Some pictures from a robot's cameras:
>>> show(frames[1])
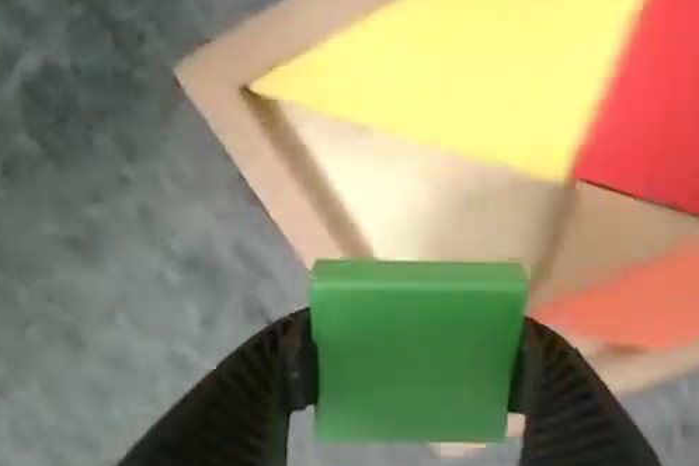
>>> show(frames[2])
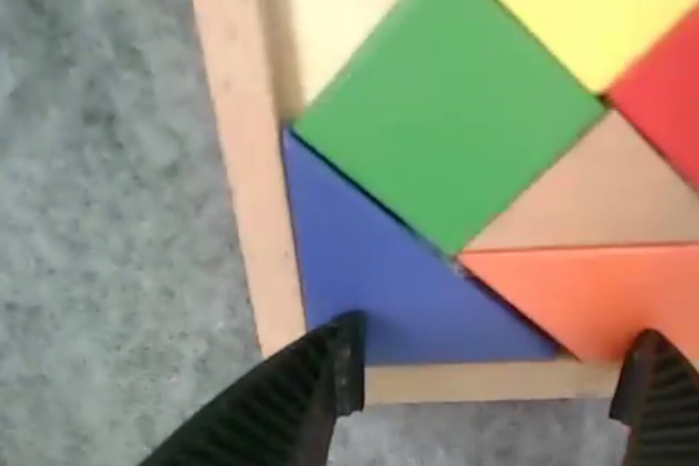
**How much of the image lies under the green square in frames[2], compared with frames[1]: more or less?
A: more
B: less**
A

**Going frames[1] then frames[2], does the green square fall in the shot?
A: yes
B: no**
B

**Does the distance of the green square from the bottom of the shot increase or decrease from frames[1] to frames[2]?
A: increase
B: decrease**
A

